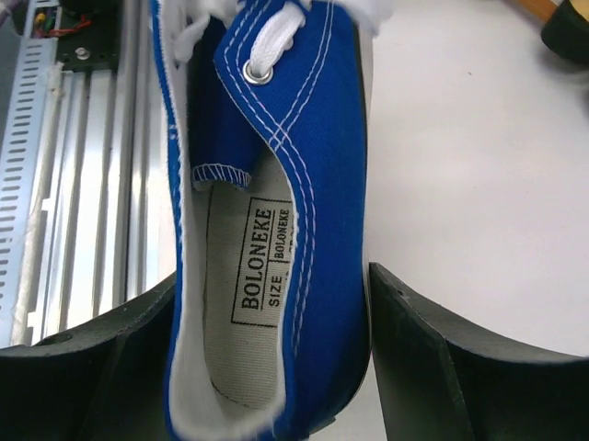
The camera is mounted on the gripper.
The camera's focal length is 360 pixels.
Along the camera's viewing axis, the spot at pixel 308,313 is 100 mm out.
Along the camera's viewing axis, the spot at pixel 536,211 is 341 mm out.
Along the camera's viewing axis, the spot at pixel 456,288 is 320 mm out.
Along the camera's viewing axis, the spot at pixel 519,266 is 325 mm out.
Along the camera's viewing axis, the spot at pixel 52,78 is 408 mm out.
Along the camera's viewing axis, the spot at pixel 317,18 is 121 mm out.
